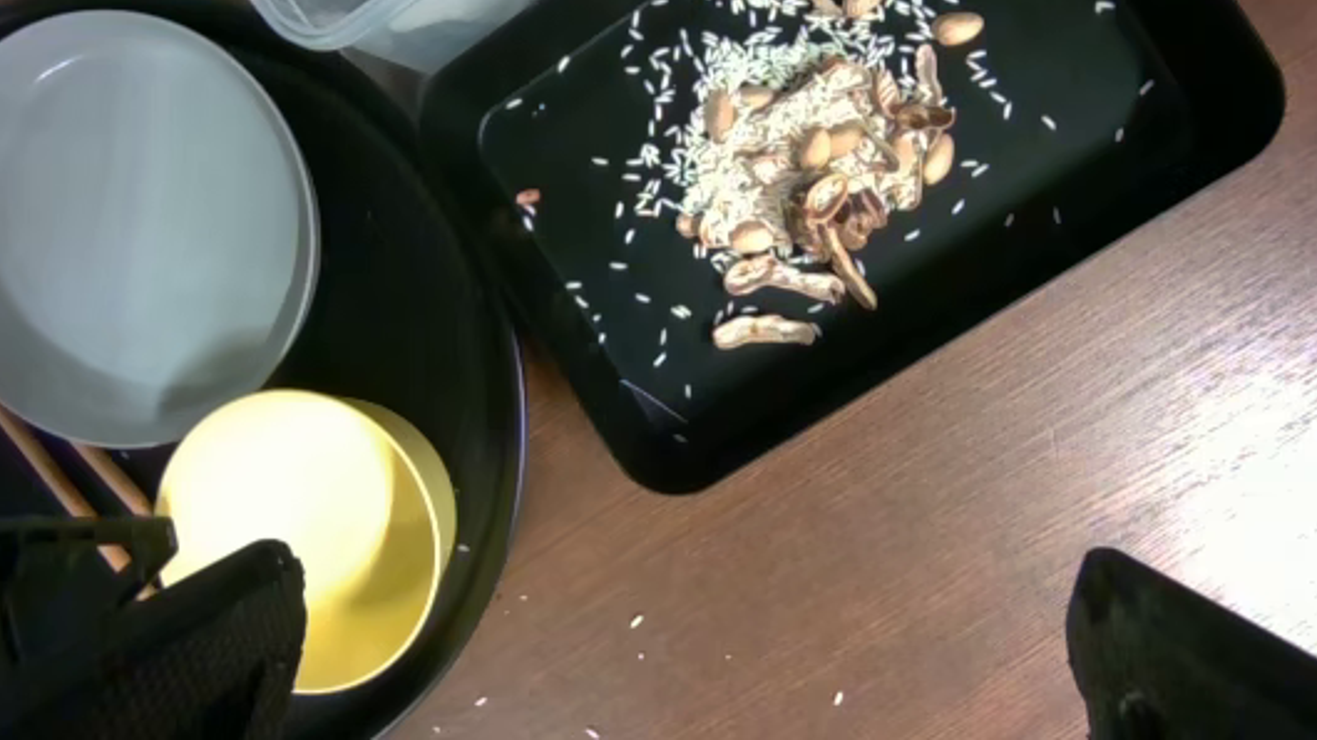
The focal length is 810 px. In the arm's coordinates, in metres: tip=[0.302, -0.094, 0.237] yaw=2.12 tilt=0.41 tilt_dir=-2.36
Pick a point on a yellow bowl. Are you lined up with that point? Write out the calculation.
Yellow bowl: at (304, 468)
Going straight down, the gripper lands at: (744, 361)
Offset right in the image ~ -0.193 m
Offset up in the image ~ -0.049 m
Image right, in the arm's axes = (cos(yaw), sin(yaw)) = (cos(2.12), sin(2.12)) = (-0.522, 0.853)
Image up, in the arm's axes = (-sin(yaw), cos(yaw)) = (-0.853, -0.522)
Move = offset right * image right + offset up * image up = -0.193 * (-0.522, 0.853) + (-0.049) * (-0.853, -0.522) = (0.143, -0.139) m
Goal = tip + move = (0.302, -0.094) + (0.143, -0.139) = (0.445, -0.233) m
Length of the move = sqrt(0.143**2 + (-0.139)**2) = 0.199 m
Lined up (within 0.02 m)? 0.199 >= 0.02, so no
